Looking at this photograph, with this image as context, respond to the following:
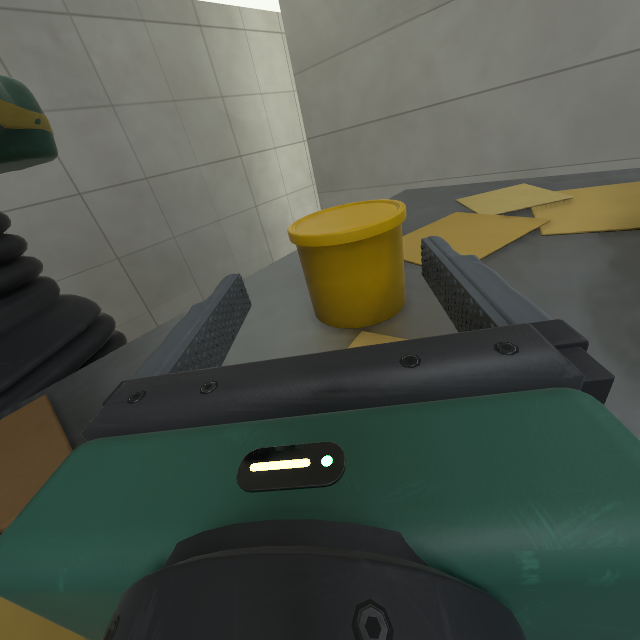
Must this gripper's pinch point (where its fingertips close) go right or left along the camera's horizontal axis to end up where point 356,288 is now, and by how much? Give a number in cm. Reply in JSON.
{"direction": "right", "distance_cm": 2.4}

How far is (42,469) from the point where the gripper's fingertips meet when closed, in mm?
230

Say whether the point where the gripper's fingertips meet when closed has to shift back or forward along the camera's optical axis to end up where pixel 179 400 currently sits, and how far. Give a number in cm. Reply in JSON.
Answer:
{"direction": "back", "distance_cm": 11.0}

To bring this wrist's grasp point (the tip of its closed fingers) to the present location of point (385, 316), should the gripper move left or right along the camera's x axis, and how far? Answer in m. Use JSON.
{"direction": "right", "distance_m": 0.052}

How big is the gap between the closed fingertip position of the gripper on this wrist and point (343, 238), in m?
0.049

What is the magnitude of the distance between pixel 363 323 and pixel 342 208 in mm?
121

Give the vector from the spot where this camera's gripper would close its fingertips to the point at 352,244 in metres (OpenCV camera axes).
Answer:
(0.019, -0.029, 0.041)

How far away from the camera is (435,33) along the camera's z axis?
114.6cm

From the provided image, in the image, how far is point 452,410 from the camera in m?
0.054

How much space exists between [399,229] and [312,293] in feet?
0.306

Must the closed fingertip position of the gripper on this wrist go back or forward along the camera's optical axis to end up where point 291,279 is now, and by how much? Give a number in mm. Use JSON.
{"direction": "forward", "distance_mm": 218}

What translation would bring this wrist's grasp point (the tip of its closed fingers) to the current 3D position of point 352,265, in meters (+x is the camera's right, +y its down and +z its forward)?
(0.020, -0.015, 0.050)

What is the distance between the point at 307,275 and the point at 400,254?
0.083 meters

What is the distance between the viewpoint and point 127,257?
147.5 cm

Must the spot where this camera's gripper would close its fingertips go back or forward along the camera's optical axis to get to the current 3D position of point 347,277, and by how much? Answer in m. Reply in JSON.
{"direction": "forward", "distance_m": 0.056}

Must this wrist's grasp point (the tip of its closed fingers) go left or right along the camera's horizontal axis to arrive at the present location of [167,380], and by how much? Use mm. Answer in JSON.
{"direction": "left", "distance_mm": 49}

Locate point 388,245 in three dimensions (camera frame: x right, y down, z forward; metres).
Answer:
(0.055, -0.060, 0.235)

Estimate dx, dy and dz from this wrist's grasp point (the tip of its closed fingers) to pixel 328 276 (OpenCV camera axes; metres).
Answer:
(0.001, -0.008, 0.061)

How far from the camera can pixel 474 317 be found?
0.350 feet

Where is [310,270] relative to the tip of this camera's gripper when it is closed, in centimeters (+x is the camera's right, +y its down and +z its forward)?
(-1.4, -1.4, 7.2)
